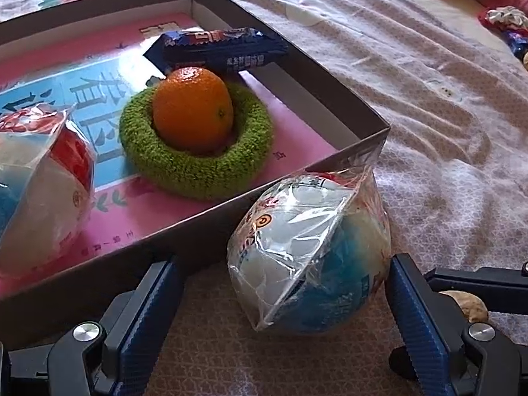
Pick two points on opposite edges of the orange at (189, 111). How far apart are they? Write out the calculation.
Real span ≈ 3.9 cm
Edges: (151, 111), (234, 111)
Apparent span = 234 − 151 = 83 px
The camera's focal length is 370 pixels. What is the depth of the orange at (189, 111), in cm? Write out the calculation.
Distance = focal length × real span / apparent span = 370 × 3.9 / 83 = 17.4 cm
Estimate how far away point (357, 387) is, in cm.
11.4
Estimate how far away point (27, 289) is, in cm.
8.7
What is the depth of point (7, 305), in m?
0.083
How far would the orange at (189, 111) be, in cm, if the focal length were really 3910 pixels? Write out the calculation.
Distance = focal length × real span / apparent span = 3910 × 3.9 / 83 = 183.7 cm
